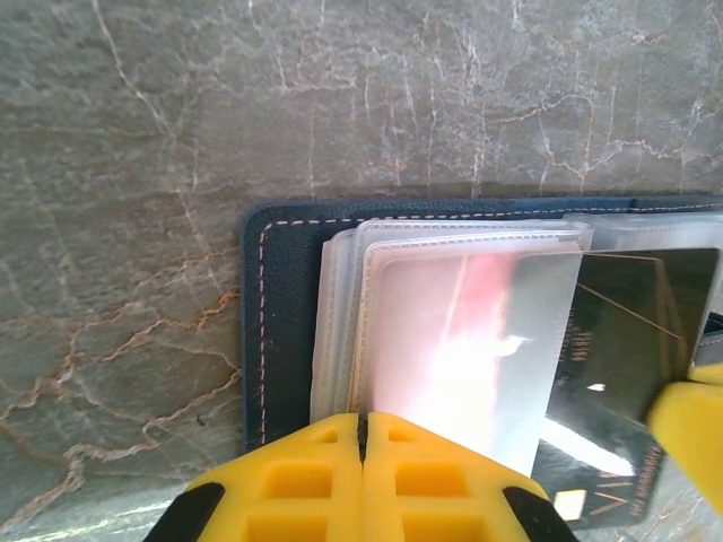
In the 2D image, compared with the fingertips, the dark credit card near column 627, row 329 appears higher.
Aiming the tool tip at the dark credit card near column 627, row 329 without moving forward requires 6 cm to the right and 1 cm up.
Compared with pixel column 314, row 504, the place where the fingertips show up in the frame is higher.
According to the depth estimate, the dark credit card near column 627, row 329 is 11 cm from the camera.
